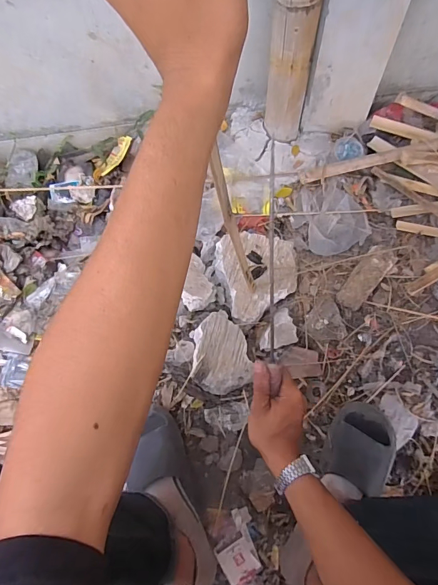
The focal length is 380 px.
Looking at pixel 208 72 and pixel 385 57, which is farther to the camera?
pixel 385 57

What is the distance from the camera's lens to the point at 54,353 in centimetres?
21.6

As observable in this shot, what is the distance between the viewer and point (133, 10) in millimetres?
220

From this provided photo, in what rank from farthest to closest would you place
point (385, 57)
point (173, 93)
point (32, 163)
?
1. point (32, 163)
2. point (385, 57)
3. point (173, 93)

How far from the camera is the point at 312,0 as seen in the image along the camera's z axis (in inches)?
28.07

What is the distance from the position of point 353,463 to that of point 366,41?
845mm

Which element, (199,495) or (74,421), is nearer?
(74,421)

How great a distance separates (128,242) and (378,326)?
74.1 cm

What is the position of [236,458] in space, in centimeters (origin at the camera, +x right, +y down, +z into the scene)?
(3.5, 32.1, 74.6)

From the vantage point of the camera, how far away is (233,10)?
0.215 metres

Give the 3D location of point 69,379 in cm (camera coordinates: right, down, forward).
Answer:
(-8.2, 4.8, 21.1)

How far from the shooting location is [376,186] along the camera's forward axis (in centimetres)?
98.1

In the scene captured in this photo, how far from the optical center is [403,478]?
0.726 metres

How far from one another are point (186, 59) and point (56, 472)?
0.242 meters

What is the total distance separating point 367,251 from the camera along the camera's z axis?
90.8 centimetres

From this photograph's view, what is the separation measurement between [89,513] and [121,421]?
0.168 ft

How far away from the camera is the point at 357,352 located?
80.5 centimetres

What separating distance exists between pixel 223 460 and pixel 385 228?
2.133ft

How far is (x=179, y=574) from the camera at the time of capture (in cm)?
58.0

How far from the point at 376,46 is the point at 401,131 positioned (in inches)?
9.61

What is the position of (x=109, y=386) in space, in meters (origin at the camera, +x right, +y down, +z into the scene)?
(-0.063, 0.054, 0.220)

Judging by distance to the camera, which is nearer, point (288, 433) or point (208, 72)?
point (208, 72)

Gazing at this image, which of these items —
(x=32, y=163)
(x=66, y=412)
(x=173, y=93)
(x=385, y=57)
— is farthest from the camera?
(x=32, y=163)
